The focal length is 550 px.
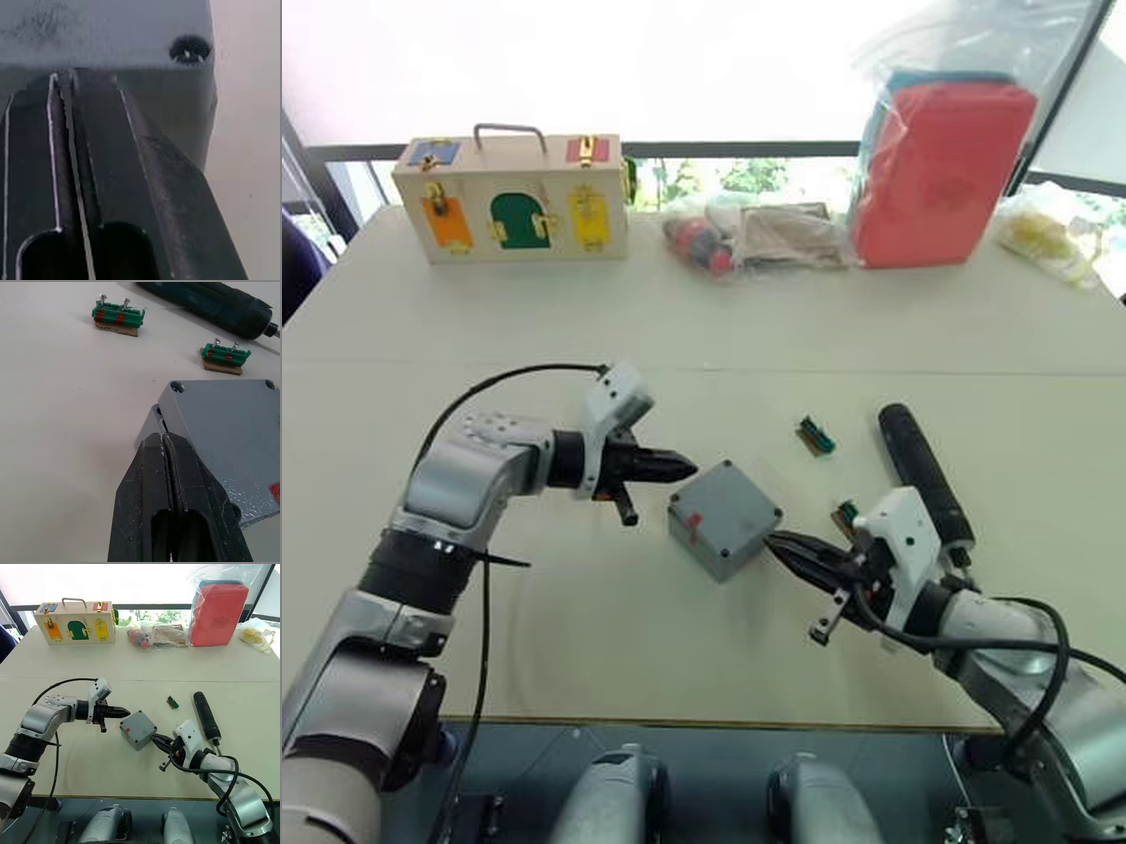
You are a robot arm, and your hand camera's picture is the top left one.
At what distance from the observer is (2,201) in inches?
2.59

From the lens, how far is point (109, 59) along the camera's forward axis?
0.10 metres

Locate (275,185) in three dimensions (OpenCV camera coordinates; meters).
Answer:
(0.032, 0.010, 0.144)

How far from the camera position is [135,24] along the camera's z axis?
106 mm

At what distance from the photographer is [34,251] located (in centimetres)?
6.2

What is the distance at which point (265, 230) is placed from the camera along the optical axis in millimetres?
138

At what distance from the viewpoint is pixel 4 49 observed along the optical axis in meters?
0.10

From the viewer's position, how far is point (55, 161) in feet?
0.23

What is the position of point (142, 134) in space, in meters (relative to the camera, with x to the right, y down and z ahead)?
(0.000, -0.001, 0.078)

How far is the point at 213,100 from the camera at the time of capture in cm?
11.3

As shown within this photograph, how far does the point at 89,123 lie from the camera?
0.08 meters

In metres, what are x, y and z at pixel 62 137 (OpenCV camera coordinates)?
(-0.011, 0.000, 0.081)
